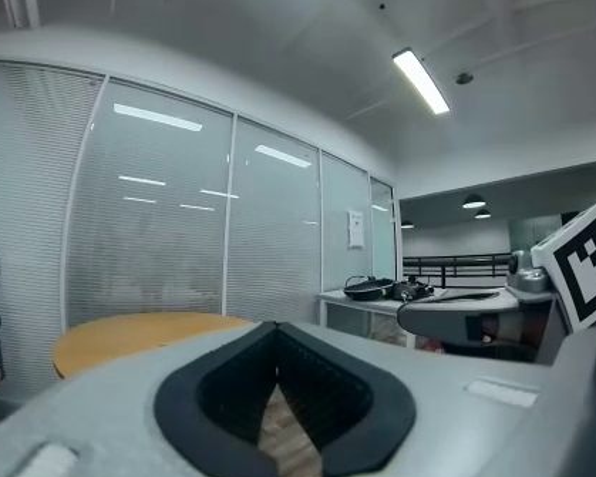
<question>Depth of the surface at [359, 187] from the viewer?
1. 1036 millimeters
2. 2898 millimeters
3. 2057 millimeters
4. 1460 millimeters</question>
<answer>2</answer>
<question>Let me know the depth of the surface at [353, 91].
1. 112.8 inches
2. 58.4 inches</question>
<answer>1</answer>
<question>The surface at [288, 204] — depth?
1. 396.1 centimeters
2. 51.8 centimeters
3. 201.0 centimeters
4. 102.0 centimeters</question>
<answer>3</answer>
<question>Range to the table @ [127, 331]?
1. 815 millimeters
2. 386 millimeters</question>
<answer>1</answer>
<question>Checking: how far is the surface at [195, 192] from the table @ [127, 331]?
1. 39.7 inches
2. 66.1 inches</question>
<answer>1</answer>
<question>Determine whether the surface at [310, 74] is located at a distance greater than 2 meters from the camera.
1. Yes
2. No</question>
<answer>1</answer>
